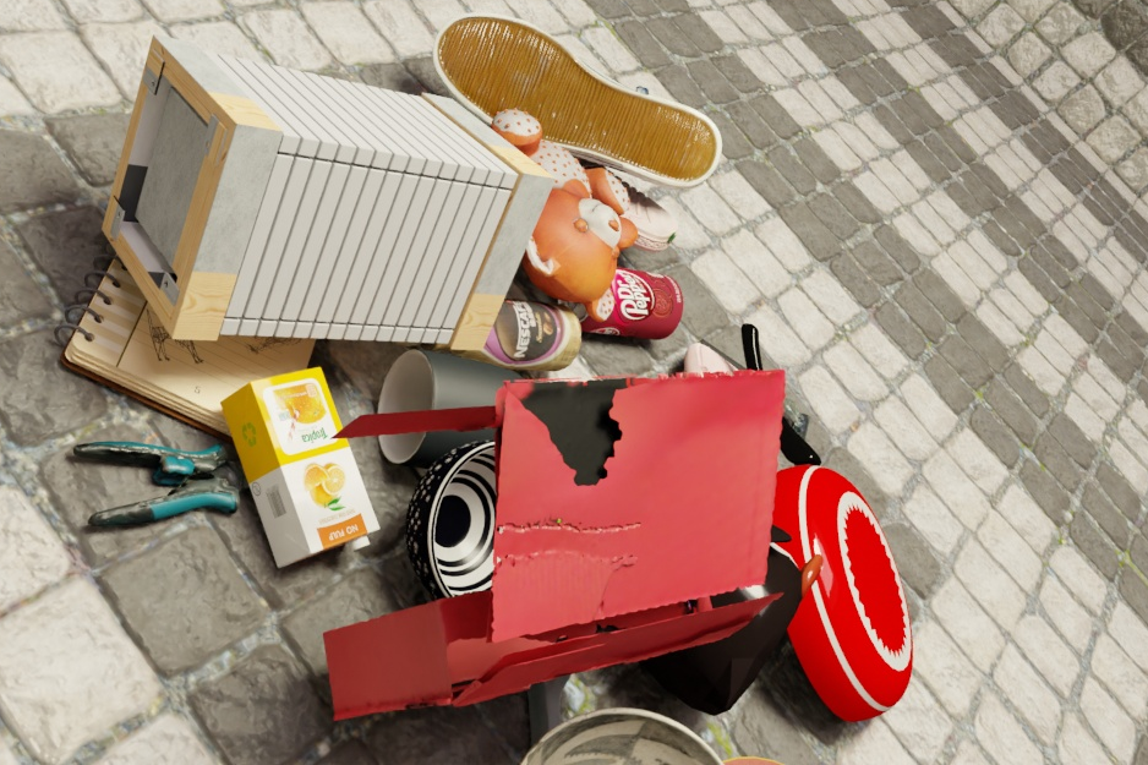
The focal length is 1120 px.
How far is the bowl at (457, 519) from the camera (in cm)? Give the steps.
Endpoints: (454, 449), (446, 598)
Actual size ~ 10.4 cm
Size in the image = sqrt((454 - 446)**2 + (598 - 449)**2) = 149 px
Distance = focal length * actual size / size in the image = 1120 * 10.4 / 149 = 78.2 cm
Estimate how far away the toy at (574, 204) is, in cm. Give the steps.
Endpoints: (525, 111), (568, 302)
Actual size ~ 16.9 cm
Size in the image = sqrt((568 - 525)**2 + (302 - 111)**2) = 196 px
Distance = focal length * actual size / size in the image = 1120 * 16.9 / 196 = 96.6 cm
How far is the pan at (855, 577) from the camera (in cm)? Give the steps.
Endpoints: (813, 463), (868, 720)
Actual size ~ 22.5 cm
Size in the image = sqrt((868 - 813)**2 + (720 - 463)**2) = 263 px
Distance = focal length * actual size / size in the image = 1120 * 22.5 / 263 = 95.8 cm
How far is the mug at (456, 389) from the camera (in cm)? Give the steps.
Endpoints: (384, 377), (522, 377)
Actual size ~ 10.4 cm
Size in the image = 522 - 384 = 138 px
Distance = focal length * actual size / size in the image = 1120 * 10.4 / 138 = 84.4 cm
